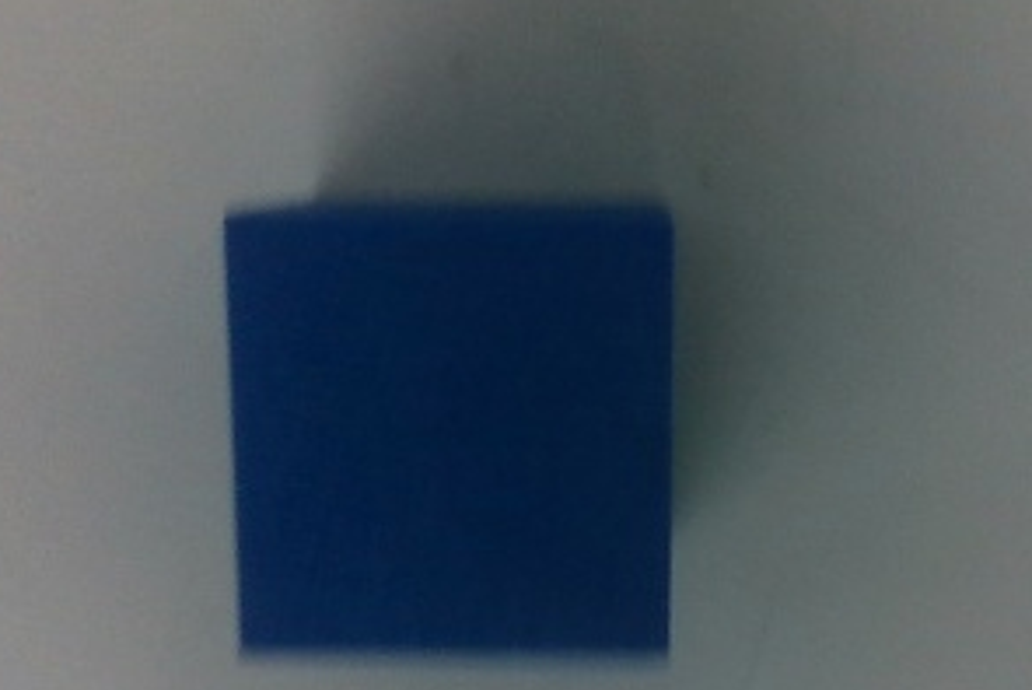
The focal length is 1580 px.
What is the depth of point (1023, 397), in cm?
22.8
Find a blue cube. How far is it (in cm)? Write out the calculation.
Location: (449, 432)
Edge pixels: (449, 204), (449, 656)
Size in the image = 656 − 204 = 452 px
Physical size ≈ 5.1 cm
Depth = focal length × physical size ÷ size in the image = 1580 × 5.1 ÷ 452 = 17.8 cm
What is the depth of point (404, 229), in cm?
17.2
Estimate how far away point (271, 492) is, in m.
0.18
